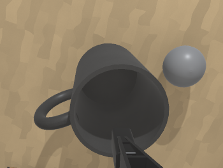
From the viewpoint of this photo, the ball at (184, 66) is 26 cm away.
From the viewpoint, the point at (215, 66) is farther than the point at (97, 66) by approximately 11 cm.
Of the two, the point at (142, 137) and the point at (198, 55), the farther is the point at (198, 55).
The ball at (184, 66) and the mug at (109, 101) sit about 8 cm from each other.
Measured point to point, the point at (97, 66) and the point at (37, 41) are 12 cm apart.
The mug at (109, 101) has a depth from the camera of 29 cm.
